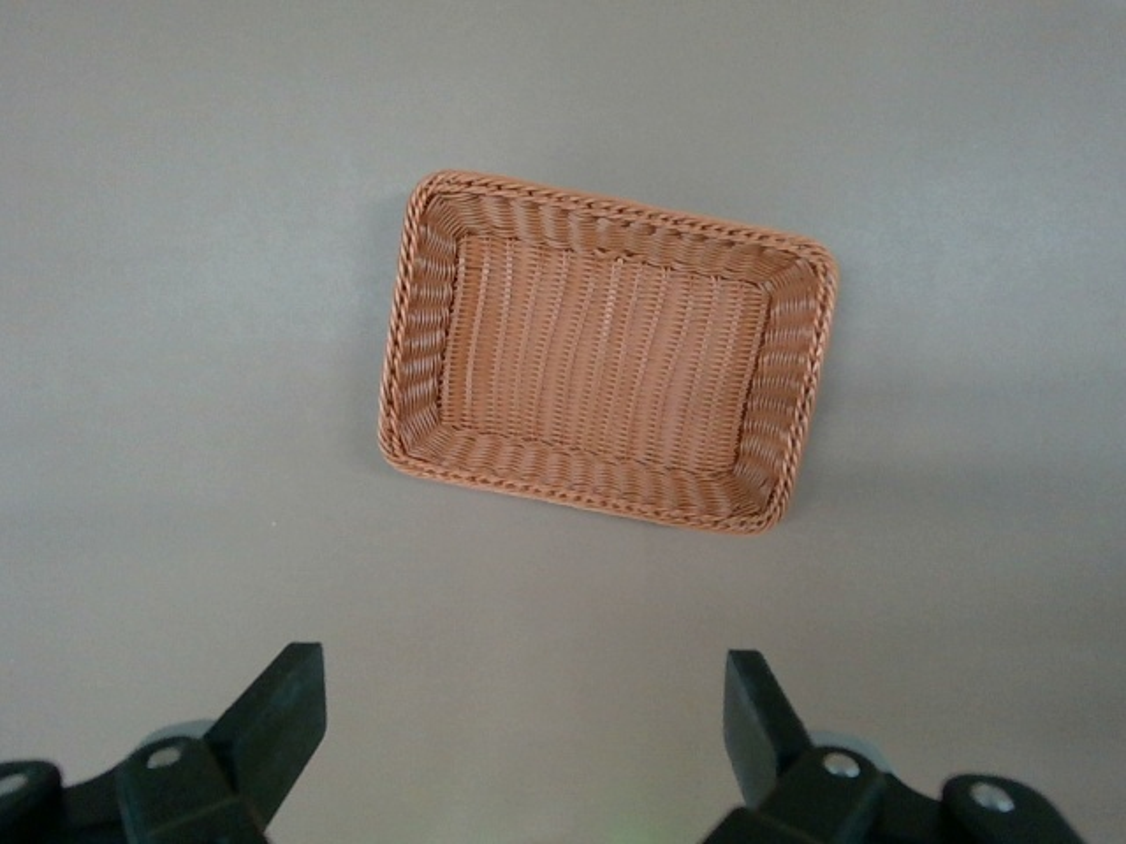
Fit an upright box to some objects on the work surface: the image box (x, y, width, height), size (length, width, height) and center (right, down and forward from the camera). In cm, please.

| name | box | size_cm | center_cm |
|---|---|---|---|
| brown wicker basket | [380, 171, 456, 362] | [34.1, 24.7, 6.5] | [3.3, -5.5, 57.8] |

